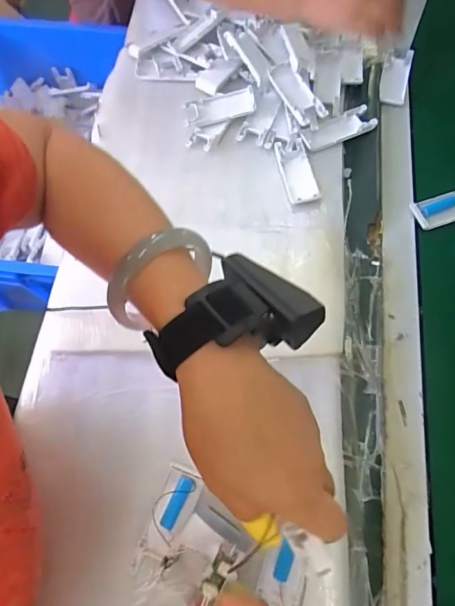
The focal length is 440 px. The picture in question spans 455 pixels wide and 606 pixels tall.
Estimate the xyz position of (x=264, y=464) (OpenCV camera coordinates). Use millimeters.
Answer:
(20, 84, 230)

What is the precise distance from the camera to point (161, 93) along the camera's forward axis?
2.205 ft

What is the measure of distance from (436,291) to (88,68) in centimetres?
81.4

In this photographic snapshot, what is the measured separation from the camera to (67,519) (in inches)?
17.19

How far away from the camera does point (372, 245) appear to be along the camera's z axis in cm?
55.8

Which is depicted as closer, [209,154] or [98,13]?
[209,154]

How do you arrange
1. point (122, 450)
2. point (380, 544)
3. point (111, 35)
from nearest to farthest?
point (380, 544)
point (122, 450)
point (111, 35)

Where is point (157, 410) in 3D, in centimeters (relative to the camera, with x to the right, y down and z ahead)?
(-7.7, 11.9, 48.1)

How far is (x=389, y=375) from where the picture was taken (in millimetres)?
487

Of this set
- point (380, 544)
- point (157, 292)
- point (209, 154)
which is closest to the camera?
point (157, 292)

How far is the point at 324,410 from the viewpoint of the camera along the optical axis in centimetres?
46.6

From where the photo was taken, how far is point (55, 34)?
0.858 m

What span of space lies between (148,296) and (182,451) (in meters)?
0.261

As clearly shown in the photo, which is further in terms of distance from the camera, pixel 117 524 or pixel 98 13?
pixel 98 13

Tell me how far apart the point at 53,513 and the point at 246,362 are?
1.093 ft

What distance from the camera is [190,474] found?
17.66 inches

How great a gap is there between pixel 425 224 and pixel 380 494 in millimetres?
331

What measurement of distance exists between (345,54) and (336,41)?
33 mm

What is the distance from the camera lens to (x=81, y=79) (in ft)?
3.130

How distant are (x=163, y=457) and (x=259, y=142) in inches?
17.14

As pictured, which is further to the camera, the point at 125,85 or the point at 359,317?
the point at 125,85

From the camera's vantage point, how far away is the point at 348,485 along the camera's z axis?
0.445 m

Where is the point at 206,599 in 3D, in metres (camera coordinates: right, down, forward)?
(-0.012, 0.164, 0.243)
